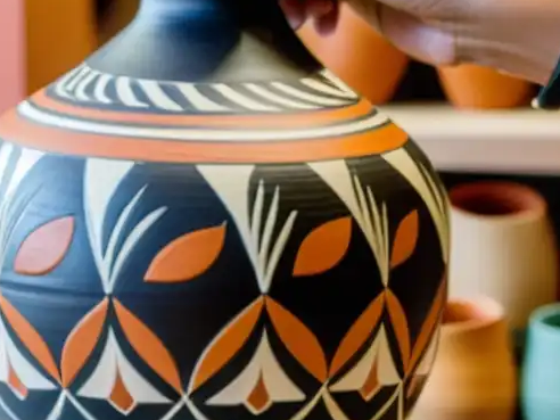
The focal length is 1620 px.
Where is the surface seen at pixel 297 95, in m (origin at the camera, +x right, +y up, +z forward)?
(0.01, 0.06, 0.89)

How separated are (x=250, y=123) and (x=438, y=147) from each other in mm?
841

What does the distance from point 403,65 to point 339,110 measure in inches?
35.7

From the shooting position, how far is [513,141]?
5.45ft

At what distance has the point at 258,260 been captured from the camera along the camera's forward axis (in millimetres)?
824

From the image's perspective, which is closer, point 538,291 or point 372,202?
point 372,202

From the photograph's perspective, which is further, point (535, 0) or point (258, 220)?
point (535, 0)

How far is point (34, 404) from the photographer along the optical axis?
869 mm

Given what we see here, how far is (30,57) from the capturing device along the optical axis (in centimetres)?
173

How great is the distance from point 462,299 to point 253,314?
0.88 meters

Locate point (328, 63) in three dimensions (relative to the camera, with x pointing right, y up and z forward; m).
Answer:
(0.05, 0.16, 1.76)

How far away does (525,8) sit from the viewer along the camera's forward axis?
990mm

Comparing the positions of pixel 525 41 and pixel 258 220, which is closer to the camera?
pixel 258 220

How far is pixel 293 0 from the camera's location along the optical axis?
1.10 metres

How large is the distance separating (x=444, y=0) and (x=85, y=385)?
0.34 meters

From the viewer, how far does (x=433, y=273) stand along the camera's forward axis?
2.94ft

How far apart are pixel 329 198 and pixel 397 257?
0.06 metres

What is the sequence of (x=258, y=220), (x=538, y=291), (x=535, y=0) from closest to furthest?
(x=258, y=220) < (x=535, y=0) < (x=538, y=291)

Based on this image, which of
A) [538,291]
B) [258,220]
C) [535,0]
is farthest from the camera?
[538,291]

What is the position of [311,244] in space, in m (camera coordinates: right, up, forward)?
(0.02, -0.02, 0.83)

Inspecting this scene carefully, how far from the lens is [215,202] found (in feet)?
2.70

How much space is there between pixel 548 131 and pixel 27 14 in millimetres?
560

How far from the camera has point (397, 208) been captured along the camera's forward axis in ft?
2.84
